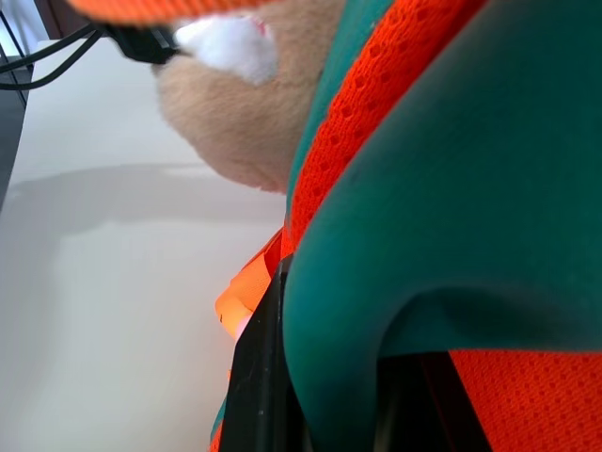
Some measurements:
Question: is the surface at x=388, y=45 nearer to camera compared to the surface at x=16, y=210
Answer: Yes

